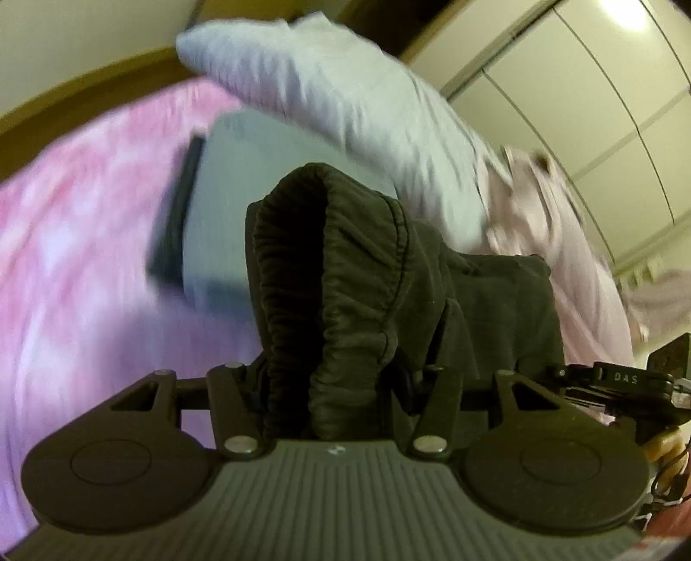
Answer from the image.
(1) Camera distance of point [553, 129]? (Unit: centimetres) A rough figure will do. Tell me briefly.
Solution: 139 cm.
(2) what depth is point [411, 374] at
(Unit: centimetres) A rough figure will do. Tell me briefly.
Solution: 10 cm, roughly.
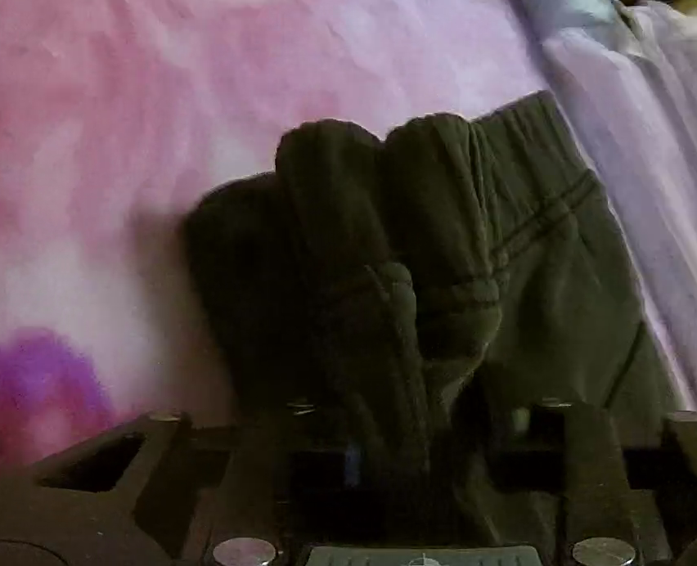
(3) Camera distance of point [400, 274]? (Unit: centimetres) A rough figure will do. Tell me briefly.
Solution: 13 cm.
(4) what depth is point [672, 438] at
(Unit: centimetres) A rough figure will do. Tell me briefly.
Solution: 8 cm, roughly.
